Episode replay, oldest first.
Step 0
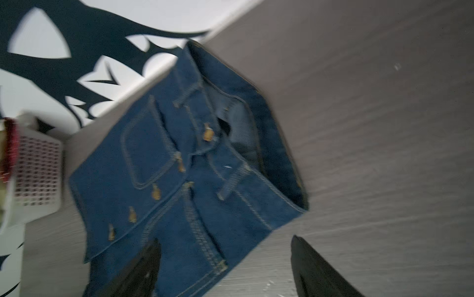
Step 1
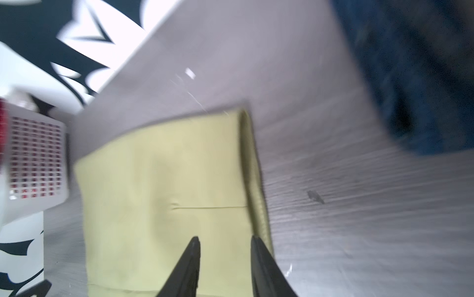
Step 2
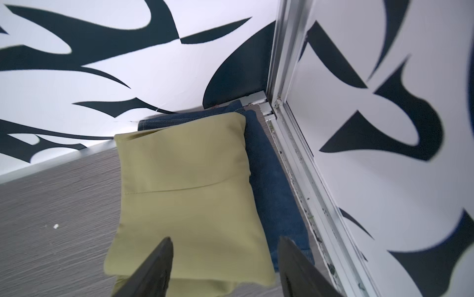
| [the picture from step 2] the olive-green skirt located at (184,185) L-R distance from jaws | Left: 0.052m |
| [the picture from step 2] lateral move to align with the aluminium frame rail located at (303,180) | Right: 0.137m |
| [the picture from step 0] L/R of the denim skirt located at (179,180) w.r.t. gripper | Left |
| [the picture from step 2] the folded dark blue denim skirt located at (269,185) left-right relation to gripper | Right |
